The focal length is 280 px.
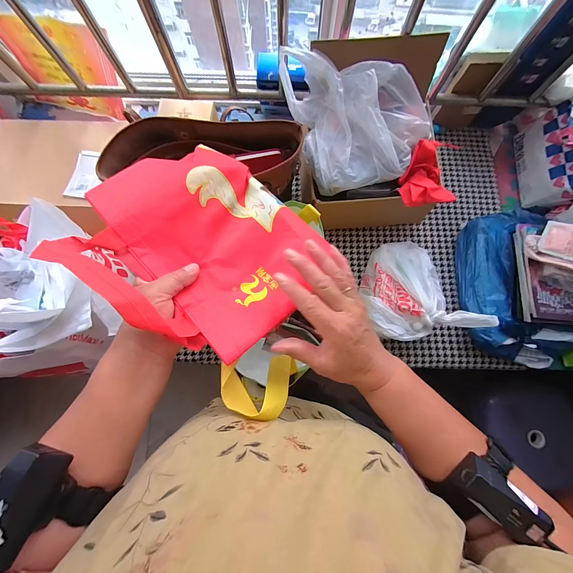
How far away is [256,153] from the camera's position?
0.568 metres

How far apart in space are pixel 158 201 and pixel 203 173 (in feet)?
0.188

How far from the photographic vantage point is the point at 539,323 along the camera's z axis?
2.089ft

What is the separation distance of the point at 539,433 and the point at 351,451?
94.7 cm

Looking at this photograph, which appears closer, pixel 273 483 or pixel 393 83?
pixel 273 483

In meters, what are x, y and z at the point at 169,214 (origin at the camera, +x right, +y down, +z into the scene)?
(-0.124, -0.076, 0.294)

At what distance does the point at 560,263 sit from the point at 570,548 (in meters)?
0.559

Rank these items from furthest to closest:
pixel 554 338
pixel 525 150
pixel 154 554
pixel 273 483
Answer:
1. pixel 525 150
2. pixel 554 338
3. pixel 273 483
4. pixel 154 554

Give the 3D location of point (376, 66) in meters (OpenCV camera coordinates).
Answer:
(0.175, -0.427, 0.537)

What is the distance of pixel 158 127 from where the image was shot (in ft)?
1.752

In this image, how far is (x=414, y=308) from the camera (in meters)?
0.605

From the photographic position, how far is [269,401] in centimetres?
27.2

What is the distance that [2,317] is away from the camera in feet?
1.087

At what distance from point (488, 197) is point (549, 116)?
8.73 inches

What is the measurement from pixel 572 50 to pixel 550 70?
4.6 centimetres

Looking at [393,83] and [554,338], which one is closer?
[393,83]

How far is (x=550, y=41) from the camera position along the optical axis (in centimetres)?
55.7

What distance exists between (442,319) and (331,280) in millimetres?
459

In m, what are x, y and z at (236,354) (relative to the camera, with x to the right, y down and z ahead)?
(-0.048, 0.065, 0.265)

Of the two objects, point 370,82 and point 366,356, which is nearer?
point 366,356

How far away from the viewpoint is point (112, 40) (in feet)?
2.208

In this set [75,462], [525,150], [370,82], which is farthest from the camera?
[525,150]

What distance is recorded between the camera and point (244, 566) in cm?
15.4
